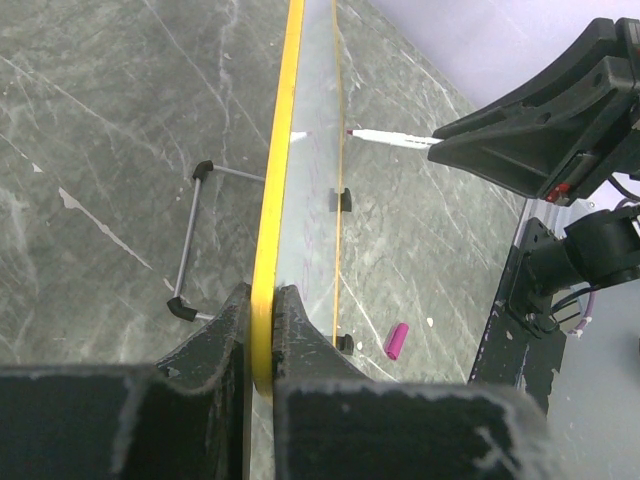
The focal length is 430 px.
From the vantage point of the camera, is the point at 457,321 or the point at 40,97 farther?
the point at 457,321

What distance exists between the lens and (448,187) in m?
0.621

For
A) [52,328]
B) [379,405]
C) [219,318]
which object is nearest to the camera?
[379,405]

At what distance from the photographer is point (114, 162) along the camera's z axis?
370 mm

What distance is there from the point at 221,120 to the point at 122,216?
158 millimetres

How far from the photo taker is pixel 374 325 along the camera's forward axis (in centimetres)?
45.4

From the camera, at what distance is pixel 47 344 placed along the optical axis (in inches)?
11.37

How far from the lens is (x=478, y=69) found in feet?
2.532

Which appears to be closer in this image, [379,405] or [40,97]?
[379,405]

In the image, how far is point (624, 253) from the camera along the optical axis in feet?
1.683

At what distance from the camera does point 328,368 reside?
3.15 inches

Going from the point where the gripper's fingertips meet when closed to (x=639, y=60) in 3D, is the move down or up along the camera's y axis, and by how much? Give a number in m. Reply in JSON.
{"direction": "up", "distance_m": 0.114}

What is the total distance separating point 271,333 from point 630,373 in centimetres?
75.4

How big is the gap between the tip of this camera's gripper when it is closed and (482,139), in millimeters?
214

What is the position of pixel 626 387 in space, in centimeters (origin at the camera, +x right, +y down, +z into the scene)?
(43.7, 21.1, 64.5)

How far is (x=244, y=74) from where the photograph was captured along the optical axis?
0.500 metres

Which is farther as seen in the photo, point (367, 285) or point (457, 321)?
point (457, 321)

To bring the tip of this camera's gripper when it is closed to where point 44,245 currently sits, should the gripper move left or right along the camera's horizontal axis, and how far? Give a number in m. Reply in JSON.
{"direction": "left", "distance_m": 0.193}

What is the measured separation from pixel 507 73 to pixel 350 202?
0.452 metres

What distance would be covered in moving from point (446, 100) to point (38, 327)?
0.655m

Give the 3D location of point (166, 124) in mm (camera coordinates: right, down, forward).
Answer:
(-151, -114, 414)

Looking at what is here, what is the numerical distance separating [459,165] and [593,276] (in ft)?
1.074

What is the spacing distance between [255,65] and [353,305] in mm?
306

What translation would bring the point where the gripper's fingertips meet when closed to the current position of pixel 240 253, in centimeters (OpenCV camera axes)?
(-5.7, -0.6, 25.1)

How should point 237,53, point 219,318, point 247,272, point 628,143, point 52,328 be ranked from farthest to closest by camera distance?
point 237,53
point 247,272
point 52,328
point 628,143
point 219,318

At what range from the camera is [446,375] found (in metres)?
0.479

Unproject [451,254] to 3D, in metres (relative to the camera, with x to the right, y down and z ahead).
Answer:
(0.167, 0.019, 0.565)
